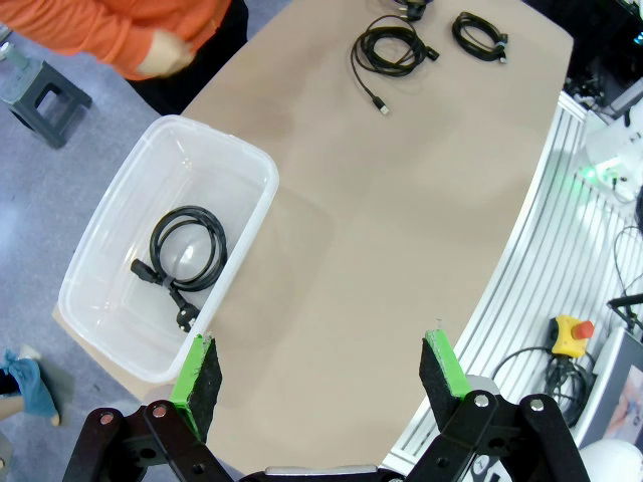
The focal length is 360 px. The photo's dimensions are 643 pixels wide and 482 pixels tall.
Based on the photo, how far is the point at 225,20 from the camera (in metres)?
0.77

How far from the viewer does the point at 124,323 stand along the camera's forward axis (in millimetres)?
502

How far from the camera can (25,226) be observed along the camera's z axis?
1.47m

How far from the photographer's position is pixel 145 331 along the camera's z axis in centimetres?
50.6

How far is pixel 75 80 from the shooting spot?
1.63m

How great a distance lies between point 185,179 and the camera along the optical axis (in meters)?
0.56

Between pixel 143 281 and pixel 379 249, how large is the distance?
371 mm

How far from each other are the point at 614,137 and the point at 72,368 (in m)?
2.13

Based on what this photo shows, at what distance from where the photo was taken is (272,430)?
1.629ft

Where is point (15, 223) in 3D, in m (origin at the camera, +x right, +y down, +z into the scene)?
(-1.641, -0.133, 1.474)

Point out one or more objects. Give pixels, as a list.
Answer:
- clear plastic bin (263,192)

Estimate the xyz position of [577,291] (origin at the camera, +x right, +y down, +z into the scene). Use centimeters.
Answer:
(59.8, 10.1, 69.8)

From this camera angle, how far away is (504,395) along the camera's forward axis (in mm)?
651

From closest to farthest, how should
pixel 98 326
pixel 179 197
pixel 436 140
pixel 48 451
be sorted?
pixel 98 326 → pixel 179 197 → pixel 436 140 → pixel 48 451

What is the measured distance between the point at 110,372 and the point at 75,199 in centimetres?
137.4

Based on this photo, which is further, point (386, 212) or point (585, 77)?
point (585, 77)

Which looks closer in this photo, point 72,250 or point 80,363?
point 80,363

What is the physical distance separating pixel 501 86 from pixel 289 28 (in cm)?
44.2
